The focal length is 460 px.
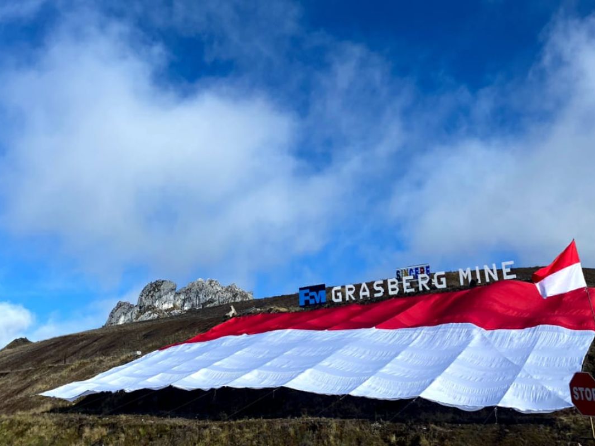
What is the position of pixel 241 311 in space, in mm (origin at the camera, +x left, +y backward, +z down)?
(6239, -51676, 9927)

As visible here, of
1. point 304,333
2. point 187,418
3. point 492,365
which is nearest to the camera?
point 492,365

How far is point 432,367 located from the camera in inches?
688

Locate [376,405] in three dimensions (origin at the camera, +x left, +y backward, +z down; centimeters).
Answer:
(-316, -1859, 735)

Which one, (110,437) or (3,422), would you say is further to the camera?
(3,422)

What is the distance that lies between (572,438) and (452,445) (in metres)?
3.30

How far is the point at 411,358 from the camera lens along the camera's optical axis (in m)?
19.0

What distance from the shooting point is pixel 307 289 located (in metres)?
41.6

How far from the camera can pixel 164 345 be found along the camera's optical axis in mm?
40115

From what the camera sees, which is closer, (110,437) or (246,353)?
(110,437)

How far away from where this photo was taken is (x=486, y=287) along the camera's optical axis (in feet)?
78.8

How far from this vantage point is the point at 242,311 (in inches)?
1960

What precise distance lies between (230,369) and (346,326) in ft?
21.8

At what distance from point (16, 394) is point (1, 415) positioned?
11110mm

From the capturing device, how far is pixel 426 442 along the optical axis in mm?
14172

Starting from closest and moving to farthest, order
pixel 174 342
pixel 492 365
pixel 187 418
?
pixel 492 365, pixel 187 418, pixel 174 342

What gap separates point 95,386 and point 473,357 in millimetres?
19240

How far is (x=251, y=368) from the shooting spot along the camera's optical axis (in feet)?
72.4

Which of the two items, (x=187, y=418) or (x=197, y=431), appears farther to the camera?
(x=187, y=418)

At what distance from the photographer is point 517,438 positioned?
1368cm

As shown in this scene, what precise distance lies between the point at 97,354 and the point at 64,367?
5820 mm

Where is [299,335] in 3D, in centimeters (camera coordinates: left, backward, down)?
(-12, -2589, 634)

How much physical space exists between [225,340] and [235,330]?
2.34m
